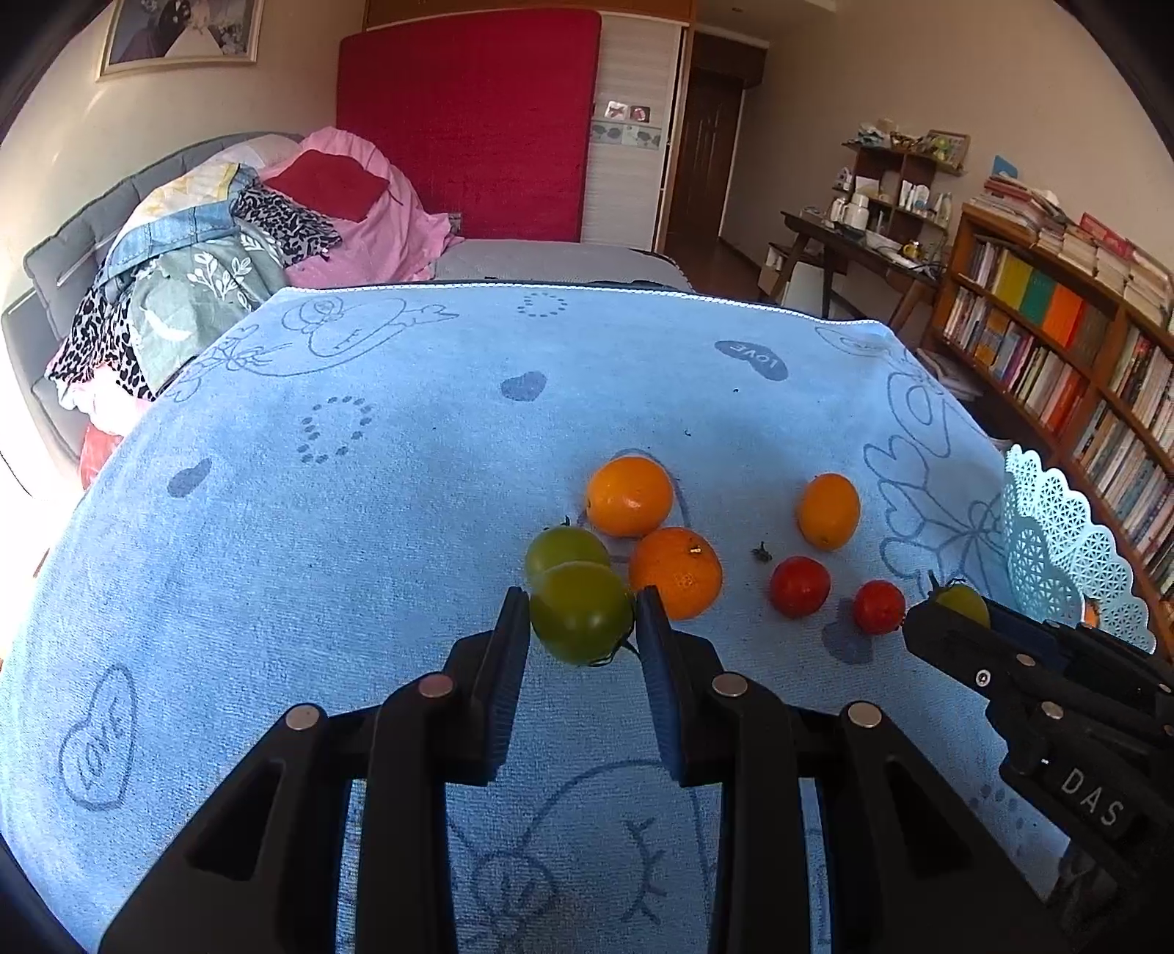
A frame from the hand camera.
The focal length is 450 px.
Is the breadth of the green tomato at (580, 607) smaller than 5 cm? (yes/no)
yes

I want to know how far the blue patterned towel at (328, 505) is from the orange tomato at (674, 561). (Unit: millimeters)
169

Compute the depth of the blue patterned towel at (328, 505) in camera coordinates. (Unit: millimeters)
204

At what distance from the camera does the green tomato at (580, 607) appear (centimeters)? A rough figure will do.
12

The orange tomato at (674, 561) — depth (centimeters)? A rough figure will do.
17

